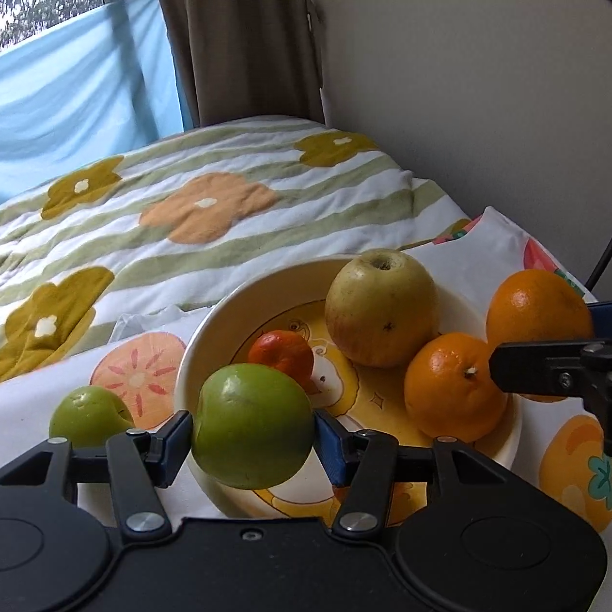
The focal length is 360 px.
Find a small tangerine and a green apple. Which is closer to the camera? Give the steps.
Small tangerine: pixel (280, 353), depth ≈ 20.3 cm
Green apple: pixel (251, 427), depth ≈ 12.3 cm
Depths: 12.3 < 20.3
Closer to the camera: green apple
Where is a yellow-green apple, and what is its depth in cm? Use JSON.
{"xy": [382, 305], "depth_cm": 18.7}
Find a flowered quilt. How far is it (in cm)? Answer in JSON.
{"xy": [162, 203], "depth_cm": 77.4}
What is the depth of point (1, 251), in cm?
79.8
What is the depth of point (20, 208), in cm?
92.3
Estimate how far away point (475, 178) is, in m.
0.71
